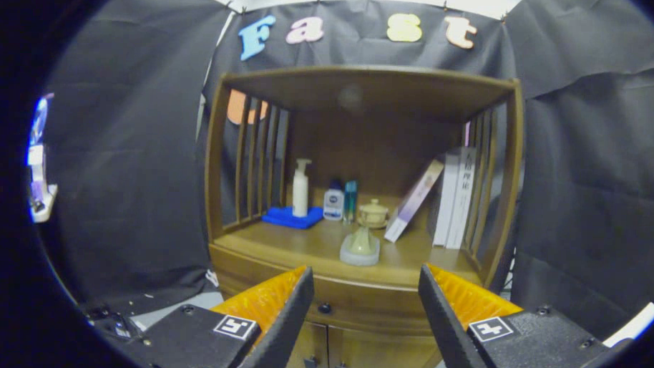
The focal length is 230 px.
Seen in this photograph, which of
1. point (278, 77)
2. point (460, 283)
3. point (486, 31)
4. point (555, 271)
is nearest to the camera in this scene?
point (460, 283)

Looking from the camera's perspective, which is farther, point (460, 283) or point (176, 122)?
point (176, 122)

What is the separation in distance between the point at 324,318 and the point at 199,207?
1.103 m

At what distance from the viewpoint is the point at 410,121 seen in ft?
2.043

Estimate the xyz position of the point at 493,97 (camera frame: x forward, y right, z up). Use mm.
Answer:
(310, 285, 180)

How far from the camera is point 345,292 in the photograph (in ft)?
1.148

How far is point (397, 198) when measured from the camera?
0.663m

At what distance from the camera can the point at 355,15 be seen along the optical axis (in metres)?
0.942

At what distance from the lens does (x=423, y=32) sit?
34.30 inches

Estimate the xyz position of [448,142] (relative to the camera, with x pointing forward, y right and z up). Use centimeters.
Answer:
(59.7, 34.3, 14.0)

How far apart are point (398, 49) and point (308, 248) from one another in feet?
3.486

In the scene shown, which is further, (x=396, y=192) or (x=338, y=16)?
(x=338, y=16)

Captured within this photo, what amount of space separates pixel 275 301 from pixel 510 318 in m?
0.108

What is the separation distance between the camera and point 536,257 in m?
0.588

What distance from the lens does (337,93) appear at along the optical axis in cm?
47.2

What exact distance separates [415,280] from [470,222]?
0.207m

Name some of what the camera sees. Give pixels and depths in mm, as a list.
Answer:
- brown wooden cabinet (363, 346): 352 mm
- blue cloth (292, 218): 618 mm
- white pump bottle (300, 188): 669 mm
- lidded ceramic jar (374, 213): 610 mm
- small dark knob (324, 308): 360 mm

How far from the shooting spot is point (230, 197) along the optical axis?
3.937 ft
